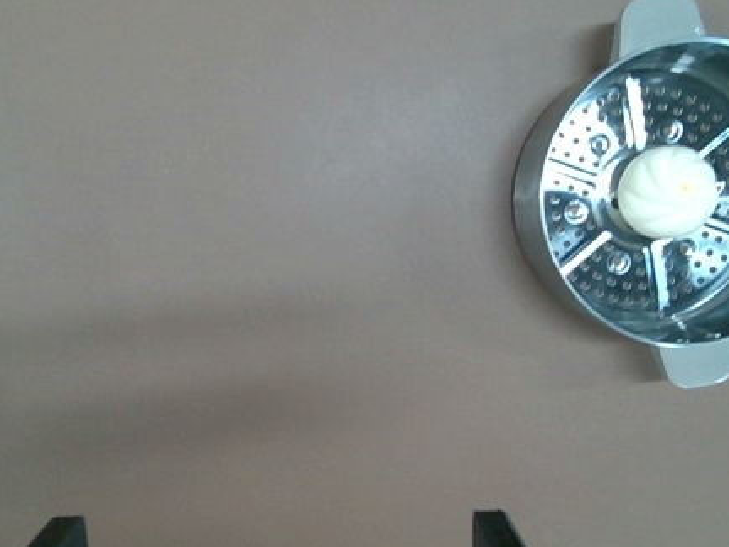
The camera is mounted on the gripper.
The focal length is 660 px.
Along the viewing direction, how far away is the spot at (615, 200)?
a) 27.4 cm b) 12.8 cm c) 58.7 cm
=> c
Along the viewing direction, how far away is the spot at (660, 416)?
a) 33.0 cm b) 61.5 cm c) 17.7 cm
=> b
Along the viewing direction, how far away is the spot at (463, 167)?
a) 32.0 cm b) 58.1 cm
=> b
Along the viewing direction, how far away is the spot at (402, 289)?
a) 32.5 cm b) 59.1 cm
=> b
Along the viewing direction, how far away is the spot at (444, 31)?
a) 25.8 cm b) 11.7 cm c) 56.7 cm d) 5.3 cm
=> c
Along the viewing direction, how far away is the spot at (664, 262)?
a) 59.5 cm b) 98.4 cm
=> a
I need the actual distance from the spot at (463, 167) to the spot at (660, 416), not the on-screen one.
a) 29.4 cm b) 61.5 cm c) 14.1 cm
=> a
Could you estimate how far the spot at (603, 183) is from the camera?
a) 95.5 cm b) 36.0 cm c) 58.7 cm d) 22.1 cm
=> c
